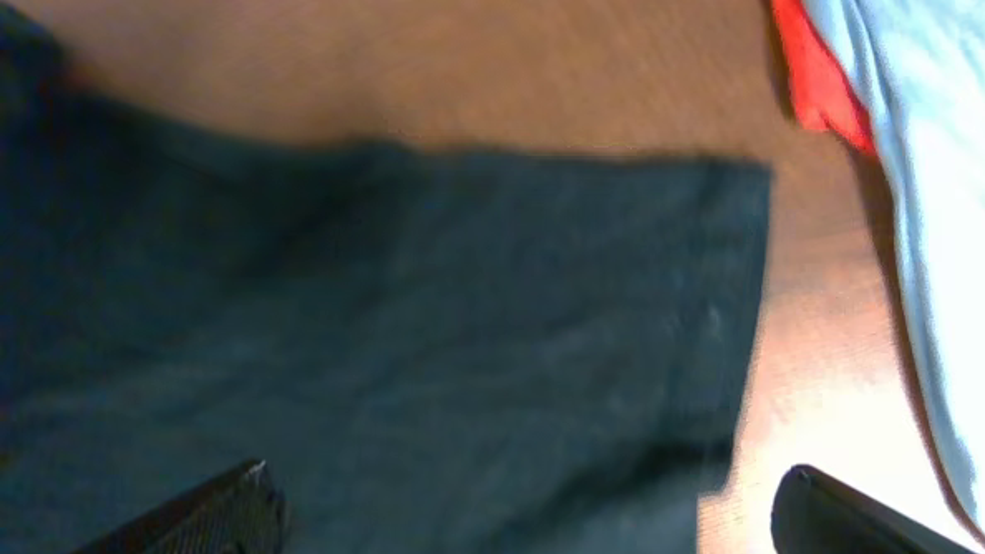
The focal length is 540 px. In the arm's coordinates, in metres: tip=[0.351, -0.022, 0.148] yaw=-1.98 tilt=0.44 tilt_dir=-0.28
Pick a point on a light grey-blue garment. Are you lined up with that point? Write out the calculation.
Light grey-blue garment: pixel (949, 60)
Going straight down, the gripper lands at: (548, 370)
Gap right in the image ≈ 0.167 m
Gap up in the image ≈ 0.135 m
Image right, in the arm's axes = (cos(yaw), sin(yaw)) = (cos(-1.98), sin(-1.98)) = (-0.398, -0.917)
Image up, in the arm's axes = (-sin(yaw), cos(yaw)) = (0.917, -0.398)
Move = gap right × image right + gap up × image up = 0.167 × (-0.398, -0.917) + 0.135 × (0.917, -0.398) = (0.057, -0.207) m
Target = tip + move = (0.351, -0.022) + (0.057, -0.207) = (0.408, -0.229) m
Length of the move = √(0.057² + (-0.207)²) = 0.215 m
Lined up (within 0.02 m)? 0.215 ≥ 0.02, so no
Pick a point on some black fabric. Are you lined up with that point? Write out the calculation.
Black fabric: pixel (443, 327)
Going straight down, the gripper lands at: (548, 370)
Gap right in the image ≈ -0.051 m
Gap up in the image ≈ 0.020 m
Image right, in the arm's axes = (cos(yaw), sin(yaw)) = (cos(-1.98), sin(-1.98)) = (-0.398, -0.917)
Image up, in the arm's axes = (-sin(yaw), cos(yaw)) = (0.917, -0.398)
Move = gap right × image right + gap up × image up = -0.051 × (-0.398, -0.917) + 0.020 × (0.917, -0.398) = (0.039, 0.039) m
Target = tip + move = (0.351, -0.022) + (0.039, 0.039) = (0.390, 0.017) m
Length of the move = √(0.039² + 0.039²) = 0.055 m
Lined up (within 0.02 m)? 0.055 ≥ 0.02, so no
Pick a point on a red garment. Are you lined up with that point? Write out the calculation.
Red garment: pixel (826, 105)
Going straight down, the gripper lands at: (548, 370)
Gap right in the image ≈ 0.123 m
Gap up in the image ≈ 0.120 m
Image right, in the arm's axes = (cos(yaw), sin(yaw)) = (cos(-1.98), sin(-1.98)) = (-0.398, -0.917)
Image up, in the arm's axes = (-sin(yaw), cos(yaw)) = (0.917, -0.398)
Move = gap right × image right + gap up × image up = 0.123 × (-0.398, -0.917) + 0.120 × (0.917, -0.398) = (0.061, -0.161) m
Target = tip + move = (0.351, -0.022) + (0.061, -0.161) = (0.412, -0.183) m
Length of the move = √(0.061² + (-0.161)²) = 0.172 m
Lined up (within 0.02 m)? 0.172 ≥ 0.02, so no
